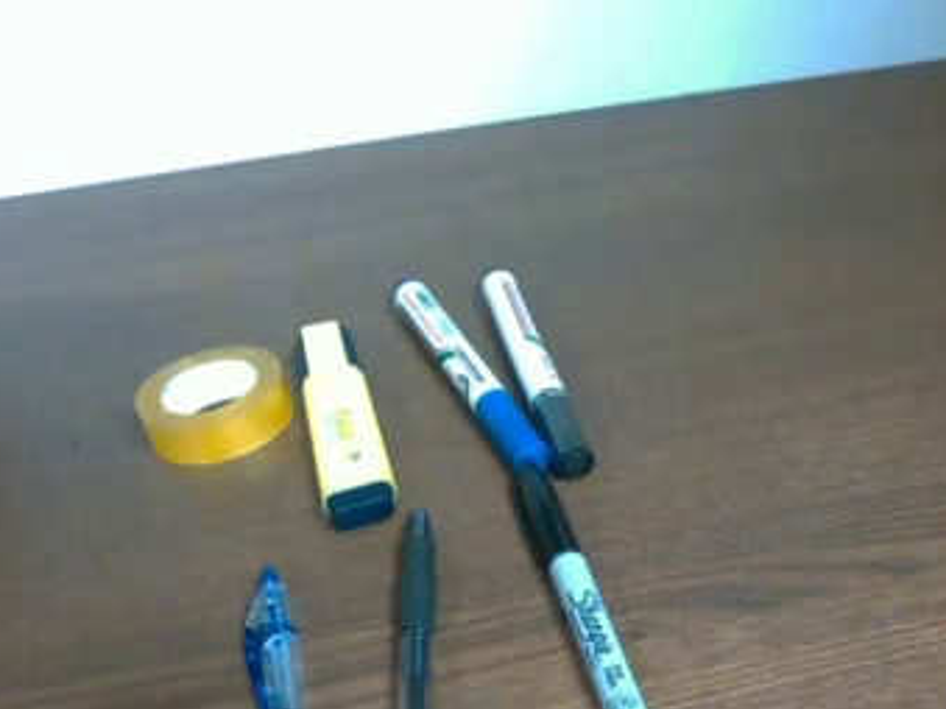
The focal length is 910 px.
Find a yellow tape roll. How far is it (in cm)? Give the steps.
Position in the image: (216, 403)
Edges: (145, 428), (283, 382)
Size in the image = √((283 - 145)² + (428 - 382)²) = 145 px
True size ≈ 5.4 cm
Depth = focal length × true size / size in the image = 910 × 5.4 / 145 = 33.9 cm
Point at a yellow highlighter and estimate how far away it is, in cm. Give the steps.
Position in the image: (358, 489)
Edges: (310, 431), (376, 417)
Size in the image = √((376 - 310)² + (431 - 417)²) = 67 px
True size ≈ 2.5 cm
Depth = focal length × true size / size in the image = 910 × 2.5 / 67 = 34.0 cm
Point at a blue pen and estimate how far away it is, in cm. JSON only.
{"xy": [272, 637], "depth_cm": 27.7}
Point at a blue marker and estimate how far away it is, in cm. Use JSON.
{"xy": [506, 428], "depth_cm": 34.1}
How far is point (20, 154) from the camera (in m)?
0.531
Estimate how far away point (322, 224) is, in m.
0.496
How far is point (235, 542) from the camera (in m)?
0.320
